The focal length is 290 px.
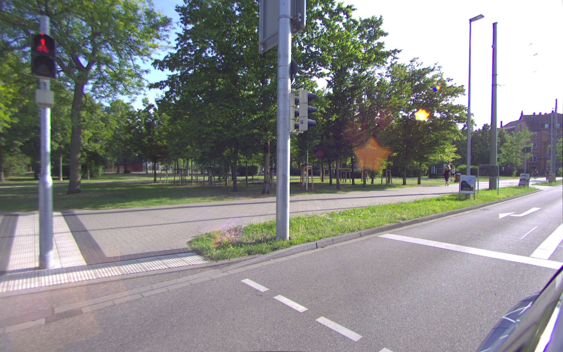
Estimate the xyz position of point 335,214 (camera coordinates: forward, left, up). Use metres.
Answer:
(8.64, -1.72, -1.20)

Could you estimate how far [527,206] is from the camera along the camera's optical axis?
1246 cm

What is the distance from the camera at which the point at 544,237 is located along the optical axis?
6529mm

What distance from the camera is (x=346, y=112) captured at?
18.4 meters

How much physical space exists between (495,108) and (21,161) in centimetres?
5483

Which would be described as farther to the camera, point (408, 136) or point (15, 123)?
point (15, 123)

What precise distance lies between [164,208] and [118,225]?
8.13ft

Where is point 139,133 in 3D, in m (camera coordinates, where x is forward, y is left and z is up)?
(28.16, 13.39, 3.59)

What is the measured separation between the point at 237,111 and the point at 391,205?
778 cm

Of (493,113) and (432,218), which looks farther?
(493,113)

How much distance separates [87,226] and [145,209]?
239 cm

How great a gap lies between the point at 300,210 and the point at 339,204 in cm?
223

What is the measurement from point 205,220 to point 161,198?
5.00 m

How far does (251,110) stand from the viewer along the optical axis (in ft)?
41.9

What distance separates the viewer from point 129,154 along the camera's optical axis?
52219 millimetres

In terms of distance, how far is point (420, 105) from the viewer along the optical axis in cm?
2349

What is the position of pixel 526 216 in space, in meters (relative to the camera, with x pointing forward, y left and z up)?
(9.61, -8.22, -1.39)

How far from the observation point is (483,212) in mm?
10739

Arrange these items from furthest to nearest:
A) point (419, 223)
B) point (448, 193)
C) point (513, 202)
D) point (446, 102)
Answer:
1. point (446, 102)
2. point (448, 193)
3. point (513, 202)
4. point (419, 223)

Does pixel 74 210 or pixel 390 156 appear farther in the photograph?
pixel 390 156

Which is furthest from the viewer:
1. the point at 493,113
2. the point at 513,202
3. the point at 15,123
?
the point at 15,123

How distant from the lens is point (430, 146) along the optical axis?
23.5m

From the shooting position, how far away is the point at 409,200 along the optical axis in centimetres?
1220
